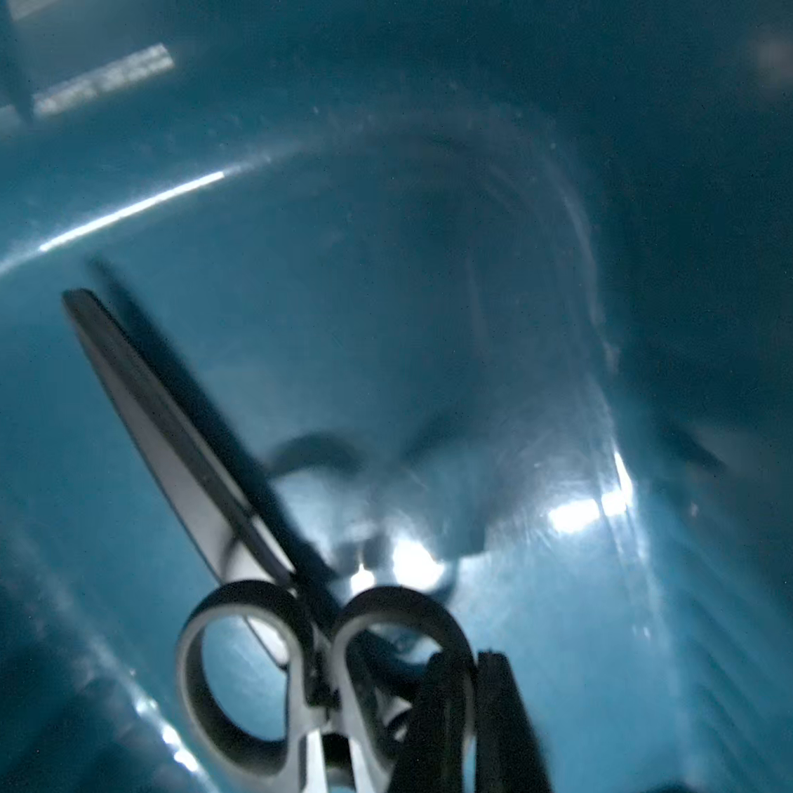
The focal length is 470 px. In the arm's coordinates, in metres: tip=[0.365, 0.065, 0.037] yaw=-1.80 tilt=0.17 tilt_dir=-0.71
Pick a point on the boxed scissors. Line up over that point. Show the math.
Boxed scissors: at (180, 437)
Spot straight below the gripper: (454, 602)
Error right in the image ≈ -0.055 m
Error up in the image ≈ 0.045 m
Image right, in the arm's axes = (cos(yaw), sin(yaw)) = (cos(-1.80), sin(-1.80)) = (-0.227, -0.974)
Image up, in the arm's axes = (-sin(yaw), cos(yaw)) = (0.974, -0.227)
Move = error right × image right + error up × image up = -0.055 × (-0.227, -0.974) + 0.045 × (0.974, -0.227) = (0.056, 0.043) m
New position = tip + move = (0.365, 0.065) + (0.056, 0.043) = (0.421, 0.108) m
Length of the move = √(0.056² + 0.043²) = 0.071 m
Lined up before moving (within 0.02 m)? 0.071 ≥ 0.02, so no
